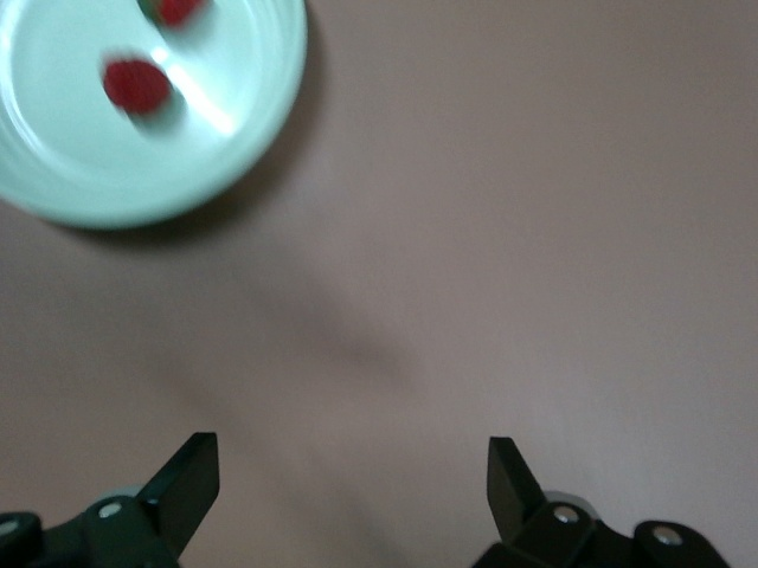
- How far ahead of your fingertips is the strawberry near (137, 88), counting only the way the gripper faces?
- Approx. 8.5 cm
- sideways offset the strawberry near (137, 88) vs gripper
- 11.6 cm to the left
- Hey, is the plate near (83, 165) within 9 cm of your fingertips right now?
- No
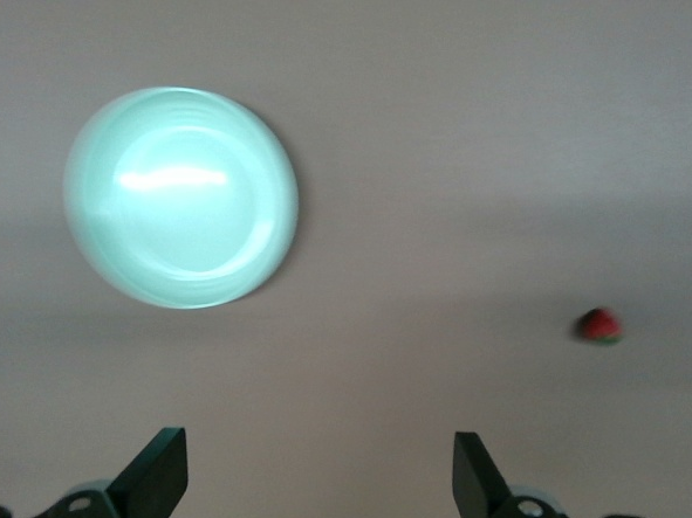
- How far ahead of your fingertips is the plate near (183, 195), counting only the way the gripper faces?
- Approx. 27.6 cm
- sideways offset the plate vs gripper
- 14.7 cm to the left
